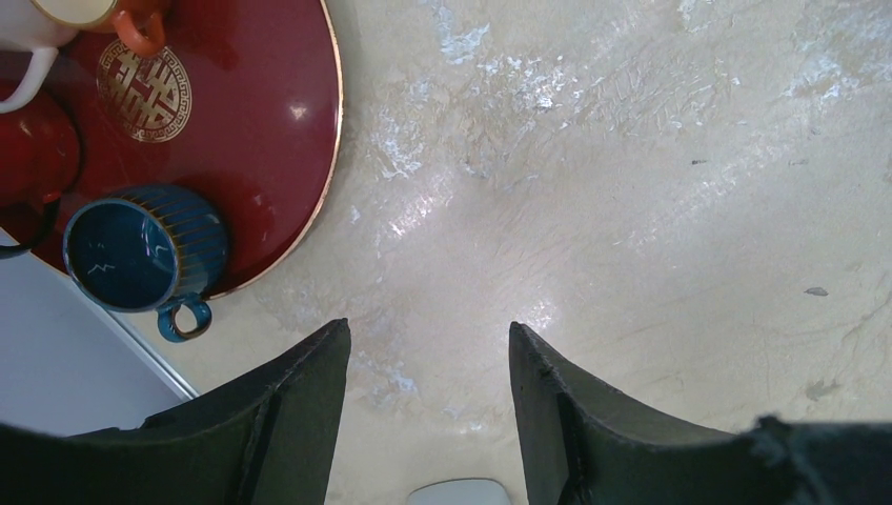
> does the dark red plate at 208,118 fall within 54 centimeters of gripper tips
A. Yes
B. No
A.
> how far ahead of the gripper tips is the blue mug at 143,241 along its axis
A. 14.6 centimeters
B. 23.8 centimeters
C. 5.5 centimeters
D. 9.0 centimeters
A.
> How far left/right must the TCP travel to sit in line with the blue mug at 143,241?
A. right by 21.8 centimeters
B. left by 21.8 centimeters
B.
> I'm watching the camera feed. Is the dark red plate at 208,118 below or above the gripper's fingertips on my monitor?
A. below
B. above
B.
